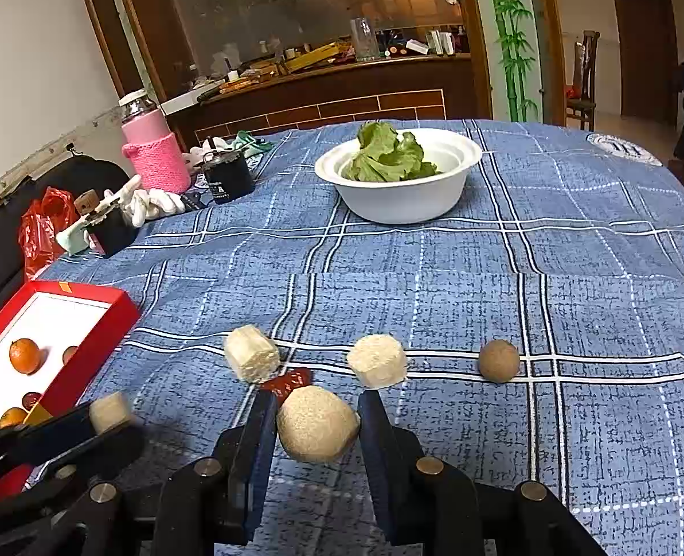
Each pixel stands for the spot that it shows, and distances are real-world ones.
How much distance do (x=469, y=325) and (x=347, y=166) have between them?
0.649 feet

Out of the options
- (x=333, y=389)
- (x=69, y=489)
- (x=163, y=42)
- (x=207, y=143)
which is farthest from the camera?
(x=163, y=42)

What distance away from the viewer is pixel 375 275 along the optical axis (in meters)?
0.244

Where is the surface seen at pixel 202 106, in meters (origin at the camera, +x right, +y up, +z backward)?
(-0.517, 0.672, -1.169)

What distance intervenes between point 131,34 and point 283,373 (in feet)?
5.904

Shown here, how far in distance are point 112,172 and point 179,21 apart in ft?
2.518

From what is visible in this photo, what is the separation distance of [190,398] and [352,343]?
0.104 metres

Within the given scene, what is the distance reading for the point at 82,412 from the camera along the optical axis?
0.131 m

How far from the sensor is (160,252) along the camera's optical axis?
36.1 centimetres

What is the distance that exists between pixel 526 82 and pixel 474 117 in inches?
10.81

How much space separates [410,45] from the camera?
906 mm

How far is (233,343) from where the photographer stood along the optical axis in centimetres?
18.9

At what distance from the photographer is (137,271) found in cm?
32.7

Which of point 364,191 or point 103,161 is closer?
point 364,191

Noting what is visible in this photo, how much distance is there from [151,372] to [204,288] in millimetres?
81

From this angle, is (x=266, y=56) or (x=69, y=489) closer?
(x=69, y=489)

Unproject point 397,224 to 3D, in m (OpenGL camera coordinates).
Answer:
(0.048, 0.047, -0.301)

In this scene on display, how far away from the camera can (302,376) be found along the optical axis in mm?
183

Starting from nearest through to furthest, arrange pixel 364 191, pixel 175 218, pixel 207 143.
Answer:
pixel 364 191 → pixel 175 218 → pixel 207 143

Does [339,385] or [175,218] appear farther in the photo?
[175,218]

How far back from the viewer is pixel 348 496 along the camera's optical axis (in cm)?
13.3

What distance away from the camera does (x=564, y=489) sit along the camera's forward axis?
0.112 meters

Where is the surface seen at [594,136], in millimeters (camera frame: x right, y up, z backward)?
(383, 222, -403)
